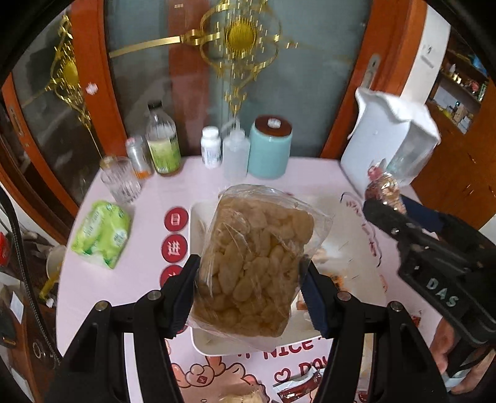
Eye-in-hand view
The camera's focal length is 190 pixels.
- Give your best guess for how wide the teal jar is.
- 9.2 cm wide.
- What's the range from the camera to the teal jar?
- Estimated at 38.8 cm.
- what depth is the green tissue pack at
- About 30.5 cm.
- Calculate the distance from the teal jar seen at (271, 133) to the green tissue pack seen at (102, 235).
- Roughly 41.7 cm in a straight line.
